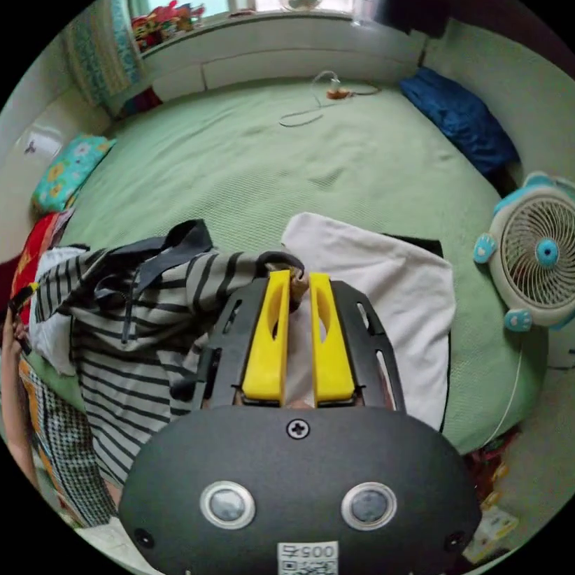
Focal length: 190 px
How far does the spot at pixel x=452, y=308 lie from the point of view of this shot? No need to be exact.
26 cm.

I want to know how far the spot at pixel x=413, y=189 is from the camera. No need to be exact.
42 cm.

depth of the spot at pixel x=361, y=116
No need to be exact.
57 cm.

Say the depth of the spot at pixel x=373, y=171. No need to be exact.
46 cm.

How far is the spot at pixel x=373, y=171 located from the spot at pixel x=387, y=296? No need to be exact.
40 cm.

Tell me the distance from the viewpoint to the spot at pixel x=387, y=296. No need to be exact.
26 cm.

